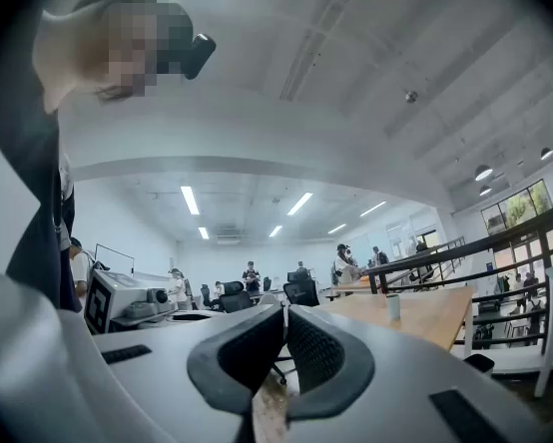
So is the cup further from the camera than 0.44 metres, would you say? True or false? True.
